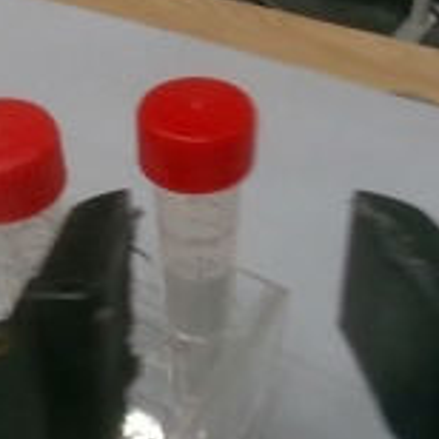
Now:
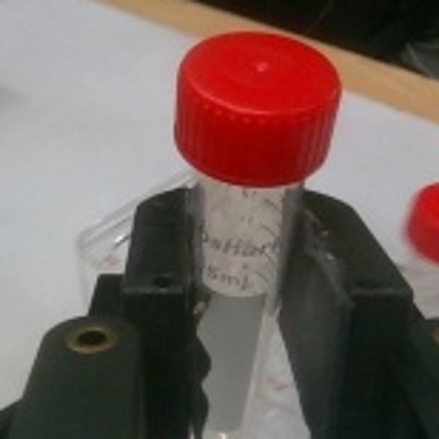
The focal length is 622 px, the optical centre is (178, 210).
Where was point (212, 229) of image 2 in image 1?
moved
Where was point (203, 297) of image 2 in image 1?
on the gripper
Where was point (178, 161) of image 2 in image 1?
out of view
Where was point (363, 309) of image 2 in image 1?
on the gripper
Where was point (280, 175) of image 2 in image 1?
on the gripper
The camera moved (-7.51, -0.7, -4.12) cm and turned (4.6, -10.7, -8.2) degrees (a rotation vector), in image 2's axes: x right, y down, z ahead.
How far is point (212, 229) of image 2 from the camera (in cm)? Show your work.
Same point in image 1: it moved, so can't triangulate
Depth ≈ 7.6 cm
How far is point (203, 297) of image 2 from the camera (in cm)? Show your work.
Same point in image 1: it moves with the camera, so can't triangulate
Depth ≈ 8.6 cm
